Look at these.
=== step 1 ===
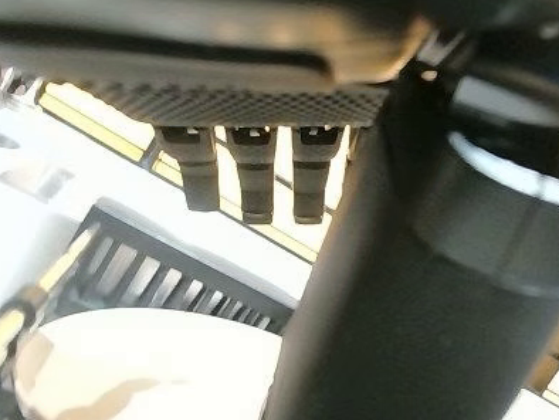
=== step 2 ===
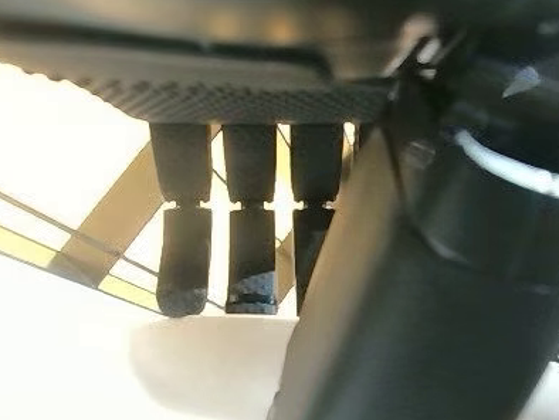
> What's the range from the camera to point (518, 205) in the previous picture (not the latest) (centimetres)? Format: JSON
{"answer_cm": 4.5}
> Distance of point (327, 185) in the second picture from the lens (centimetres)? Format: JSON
{"answer_cm": 13.5}
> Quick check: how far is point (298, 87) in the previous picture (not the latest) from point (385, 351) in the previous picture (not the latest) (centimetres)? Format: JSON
{"answer_cm": 3.9}
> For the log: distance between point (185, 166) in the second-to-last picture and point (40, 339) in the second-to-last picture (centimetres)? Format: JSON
{"answer_cm": 16.3}
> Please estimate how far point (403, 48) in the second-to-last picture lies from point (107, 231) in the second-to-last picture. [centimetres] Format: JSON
{"answer_cm": 33.7}
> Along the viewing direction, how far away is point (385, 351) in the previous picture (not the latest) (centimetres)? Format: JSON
{"answer_cm": 5.2}
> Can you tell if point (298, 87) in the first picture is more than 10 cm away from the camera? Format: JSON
{"answer": false}
